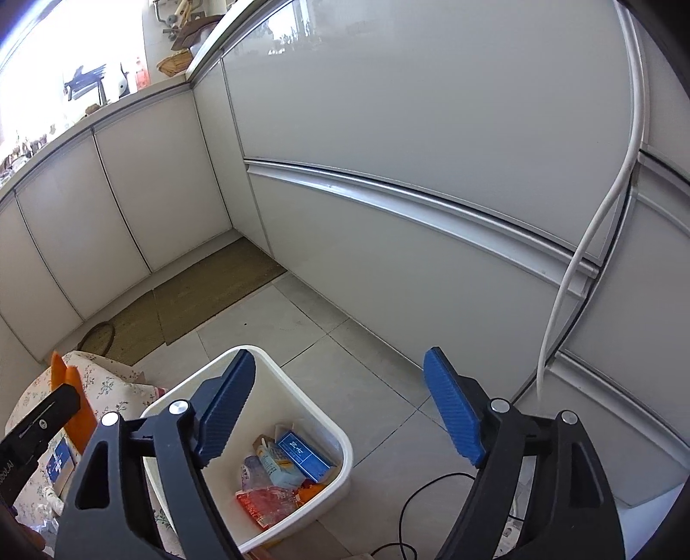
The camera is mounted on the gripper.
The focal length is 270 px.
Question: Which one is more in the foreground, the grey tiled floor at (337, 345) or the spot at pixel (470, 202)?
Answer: the spot at pixel (470, 202)

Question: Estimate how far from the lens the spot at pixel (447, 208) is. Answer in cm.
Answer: 25.0 cm

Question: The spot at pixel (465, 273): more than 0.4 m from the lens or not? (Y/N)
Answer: N

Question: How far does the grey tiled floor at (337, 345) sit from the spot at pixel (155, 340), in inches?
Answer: 24.1 in

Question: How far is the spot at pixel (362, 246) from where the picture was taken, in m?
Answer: 0.412 m

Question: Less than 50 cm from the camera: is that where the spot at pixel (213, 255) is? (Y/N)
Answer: N

